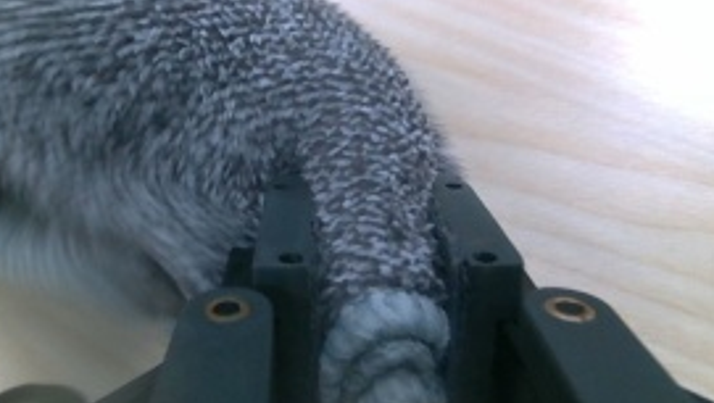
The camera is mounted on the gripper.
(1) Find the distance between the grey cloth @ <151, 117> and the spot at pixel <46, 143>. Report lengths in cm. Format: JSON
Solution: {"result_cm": 2}
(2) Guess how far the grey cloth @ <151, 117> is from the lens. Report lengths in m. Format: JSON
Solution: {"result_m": 0.10}
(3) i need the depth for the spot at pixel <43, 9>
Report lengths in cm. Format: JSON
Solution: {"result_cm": 9}
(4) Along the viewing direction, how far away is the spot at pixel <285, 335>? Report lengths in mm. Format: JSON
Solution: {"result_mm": 71}
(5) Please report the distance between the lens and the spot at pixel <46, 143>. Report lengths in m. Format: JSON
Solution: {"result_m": 0.09}
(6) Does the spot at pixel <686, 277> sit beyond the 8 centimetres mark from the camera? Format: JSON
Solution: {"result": true}
